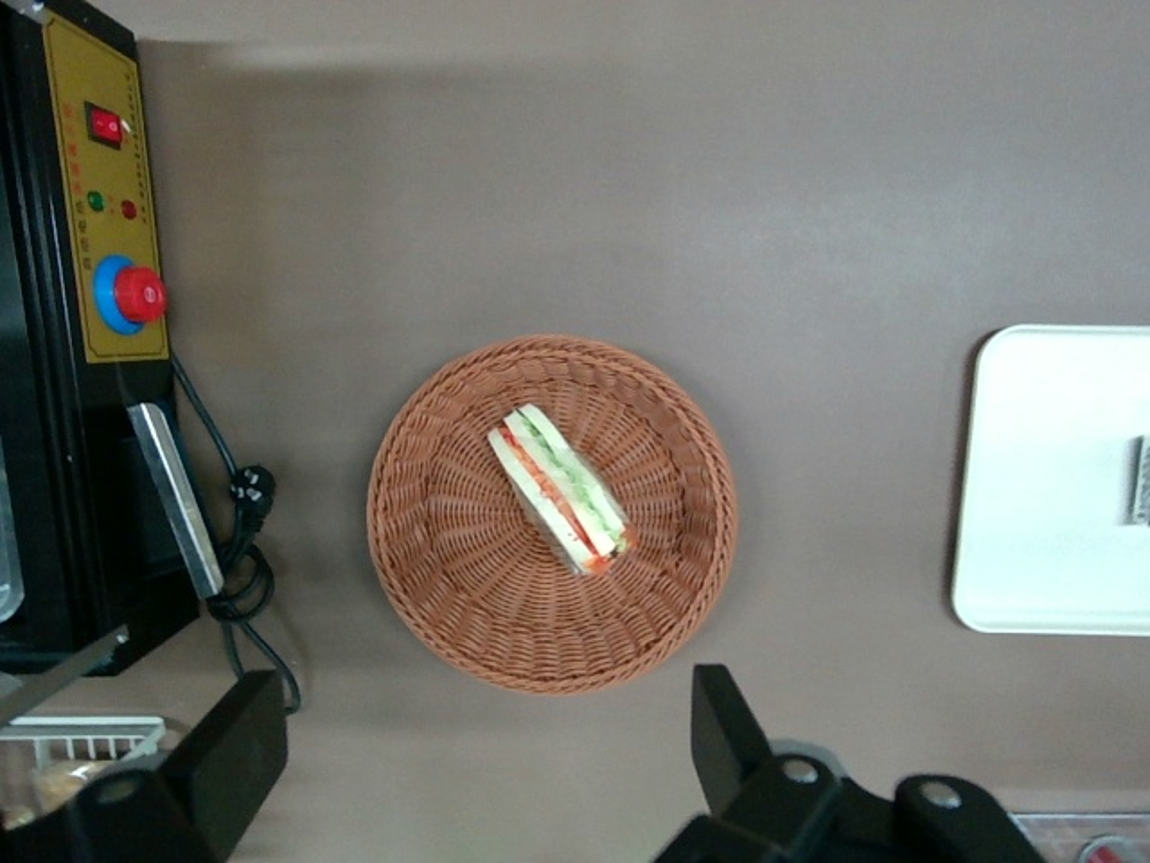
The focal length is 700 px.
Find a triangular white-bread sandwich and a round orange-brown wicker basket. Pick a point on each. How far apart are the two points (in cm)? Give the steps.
Triangular white-bread sandwich: pixel (557, 489), depth ≈ 51.3 cm
Round orange-brown wicker basket: pixel (441, 594), depth ≈ 58.9 cm
Offset in the image plane ≈ 13.8 cm
Depth offset = 58.9 - 51.3 = 7.6 cm
Straight-line distance = √(offset in the image plane² + depth offset²) = √(13.8² + 7.6²) = 15.8 cm
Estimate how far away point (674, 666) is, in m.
0.620
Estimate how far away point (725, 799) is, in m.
0.112
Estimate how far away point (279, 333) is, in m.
0.583
